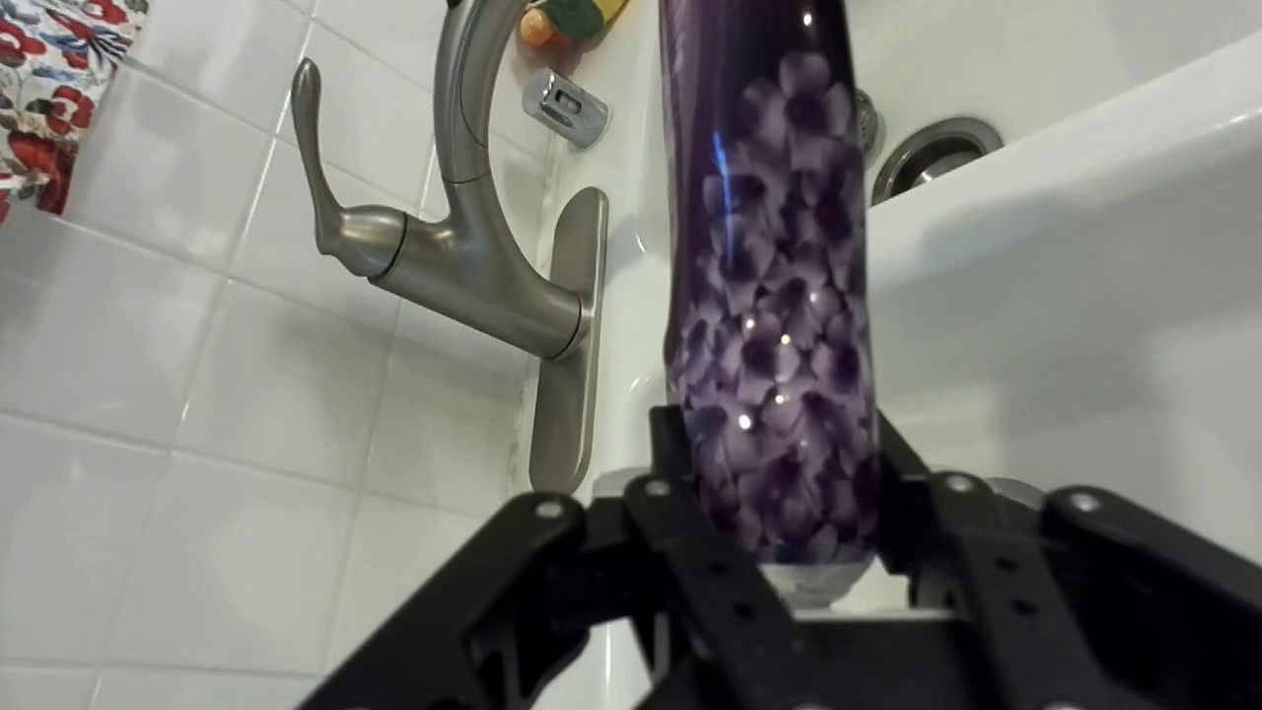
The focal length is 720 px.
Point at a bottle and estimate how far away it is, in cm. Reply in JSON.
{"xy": [769, 341], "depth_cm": 13.4}
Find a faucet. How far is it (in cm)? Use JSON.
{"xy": [449, 262], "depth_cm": 45.8}
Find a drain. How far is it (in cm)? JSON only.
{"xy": [948, 144], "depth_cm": 55.4}
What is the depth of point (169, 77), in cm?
44.9
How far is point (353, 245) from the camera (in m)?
0.43
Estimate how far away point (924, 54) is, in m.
0.59
